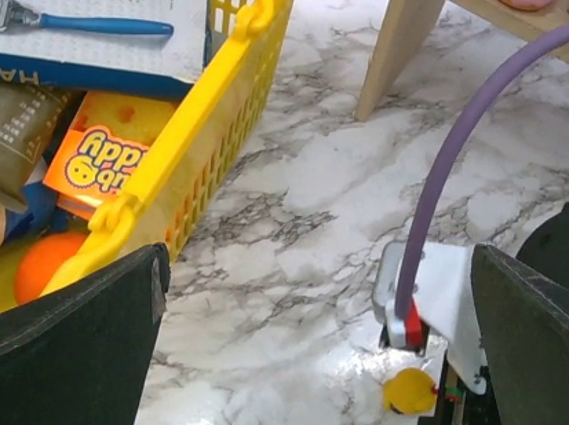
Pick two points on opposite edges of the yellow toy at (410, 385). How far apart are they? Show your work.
Actual size ≈ 3.7 cm
Edge pixels: (410, 367), (410, 414)
Apparent size = 414 - 367 = 47 px
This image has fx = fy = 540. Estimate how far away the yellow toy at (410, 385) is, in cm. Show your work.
Depth = focal length * actual size / apparent size = 540 * 3.7 / 47 = 42.5 cm
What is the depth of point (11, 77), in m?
0.356
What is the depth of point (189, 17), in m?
0.404
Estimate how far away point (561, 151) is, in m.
0.646
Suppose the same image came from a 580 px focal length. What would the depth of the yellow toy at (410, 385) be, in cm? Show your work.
Depth = focal length * actual size / apparent size = 580 * 3.7 / 47 = 45.7 cm
